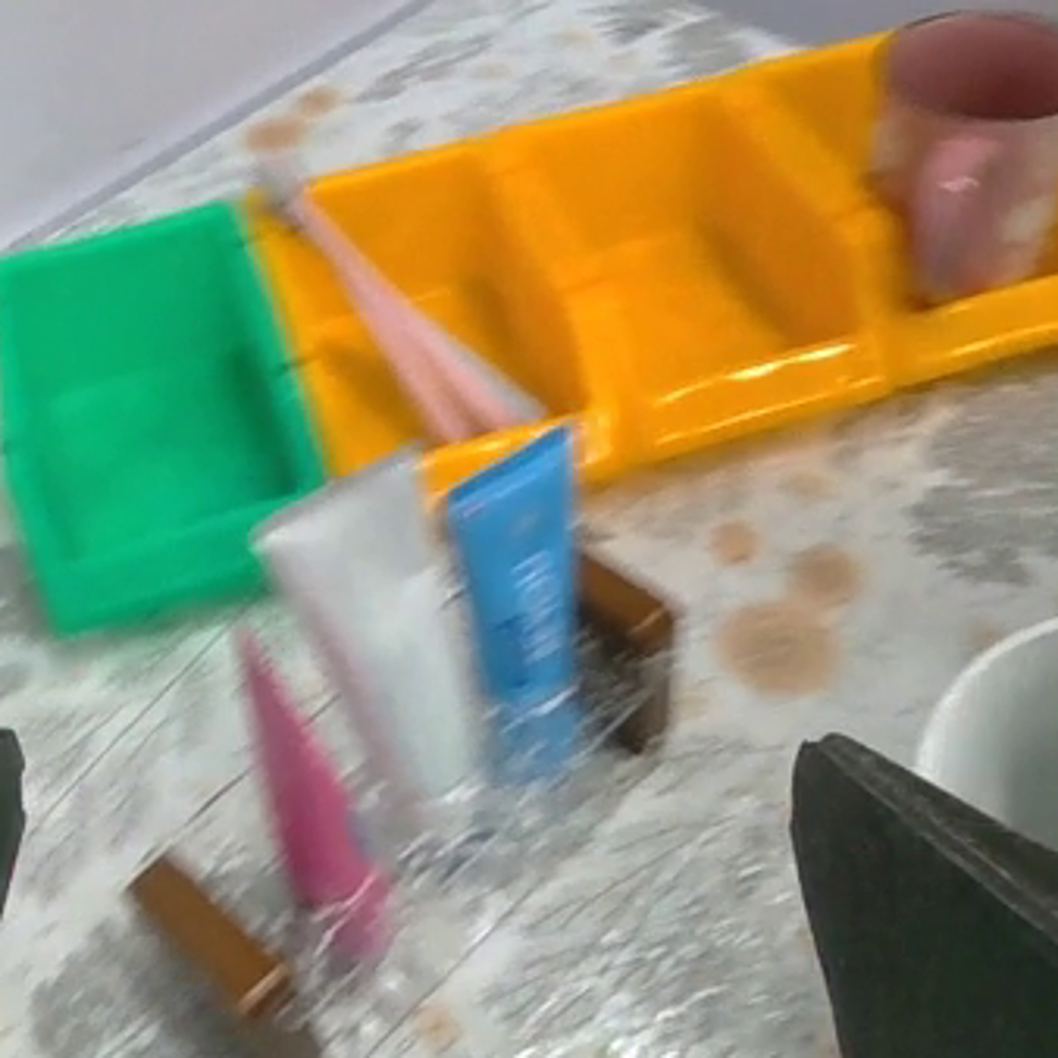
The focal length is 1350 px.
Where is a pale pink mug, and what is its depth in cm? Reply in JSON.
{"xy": [990, 73], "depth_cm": 56.2}
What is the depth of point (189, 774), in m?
0.511
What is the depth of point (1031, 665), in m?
0.297
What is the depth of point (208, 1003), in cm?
45.3
